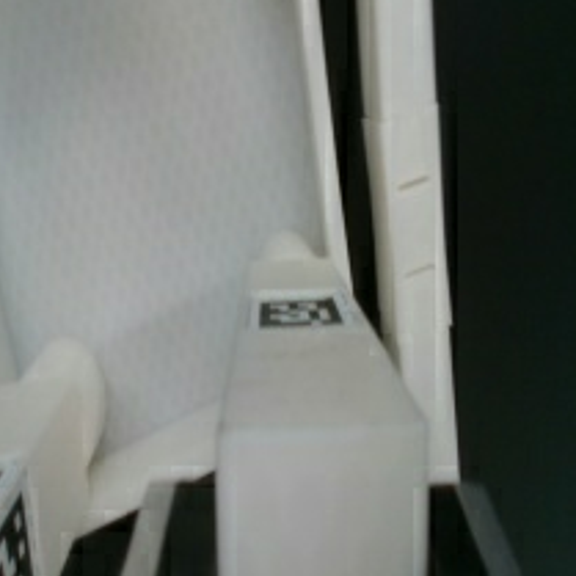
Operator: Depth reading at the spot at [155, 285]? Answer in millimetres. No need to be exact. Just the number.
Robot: 191
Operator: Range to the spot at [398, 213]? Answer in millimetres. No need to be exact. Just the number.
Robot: 168
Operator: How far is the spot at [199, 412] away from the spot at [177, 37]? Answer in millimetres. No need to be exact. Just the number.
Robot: 92
